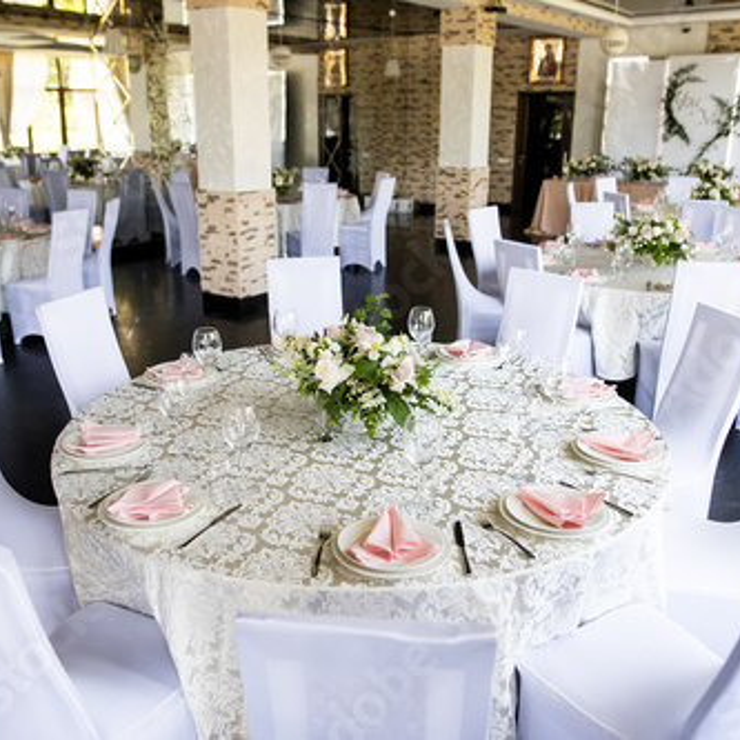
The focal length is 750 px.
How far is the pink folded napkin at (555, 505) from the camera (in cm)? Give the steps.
Edge pixels: (516, 494), (603, 503)
Real size across the view: about 21.4 cm
Size in the image = sqrt((603 - 516)^2 + (503 - 494)^2) = 87 px
Distance = focal length * real size / size in the image = 750 * 21.4 / 87 = 184.5 cm
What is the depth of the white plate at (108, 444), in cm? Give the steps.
Edge pixels: (63, 446), (144, 442)
Real size across the view: about 23.7 cm
Size in the image = sqrt((144 - 63)^2 + (446 - 442)^2) = 81 px
Distance = focal length * real size / size in the image = 750 * 23.7 / 81 = 219.4 cm
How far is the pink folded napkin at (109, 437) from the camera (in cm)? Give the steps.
Edge pixels: (74, 439), (142, 439)
Real size across the view: about 19.9 cm
Size in the image = 142 - 74 = 68 px
Distance = focal length * real size / size in the image = 750 * 19.9 / 68 = 219.5 cm
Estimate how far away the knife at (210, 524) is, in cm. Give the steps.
Edge pixels: (178, 548), (240, 503)
Real size across the view: about 19.1 cm
Size in the image = sqrt((240 - 178)^2 + (548 - 503)^2) = 77 px
Distance = focal length * real size / size in the image = 750 * 19.1 / 77 = 186.0 cm
